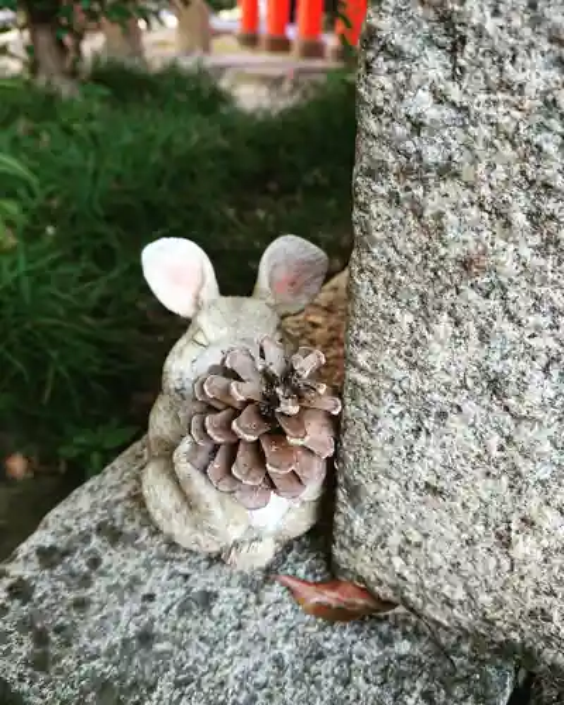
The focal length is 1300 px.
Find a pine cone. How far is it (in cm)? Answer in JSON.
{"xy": [264, 423], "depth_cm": 49.2}
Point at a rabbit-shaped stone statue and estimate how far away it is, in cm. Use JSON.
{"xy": [175, 399], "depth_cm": 52.6}
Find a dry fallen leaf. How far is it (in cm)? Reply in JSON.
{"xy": [334, 599], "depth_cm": 53.3}
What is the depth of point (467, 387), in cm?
46.5
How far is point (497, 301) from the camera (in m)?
0.446
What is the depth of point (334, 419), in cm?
51.4
